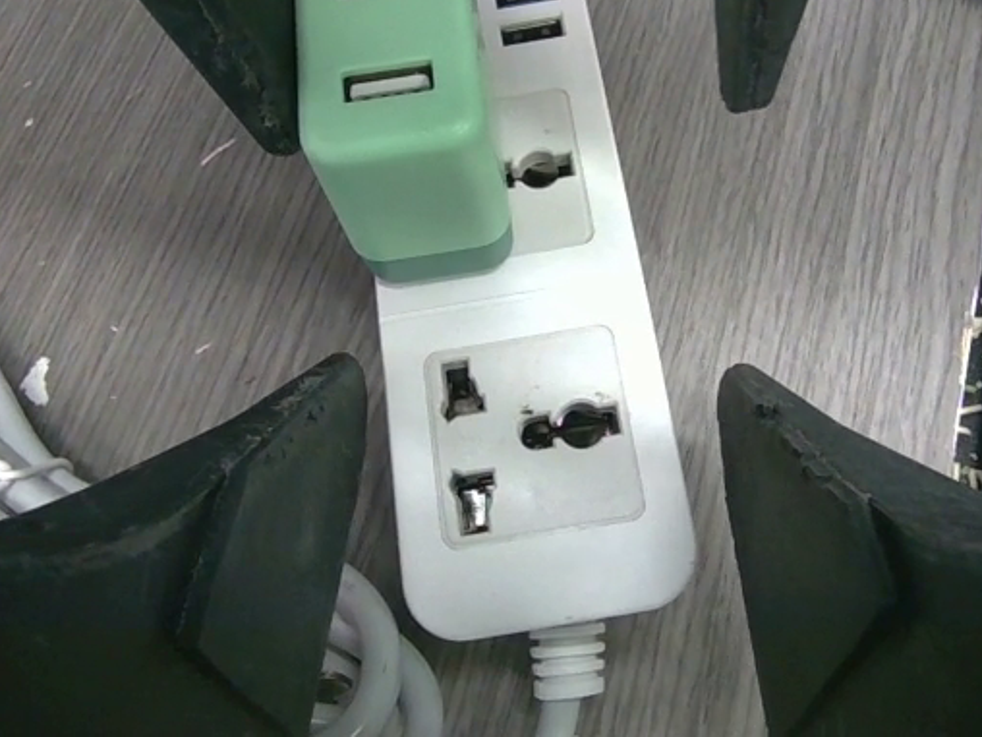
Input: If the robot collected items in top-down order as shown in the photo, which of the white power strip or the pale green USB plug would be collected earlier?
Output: the pale green USB plug
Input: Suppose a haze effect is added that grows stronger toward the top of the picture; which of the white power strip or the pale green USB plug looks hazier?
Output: the pale green USB plug
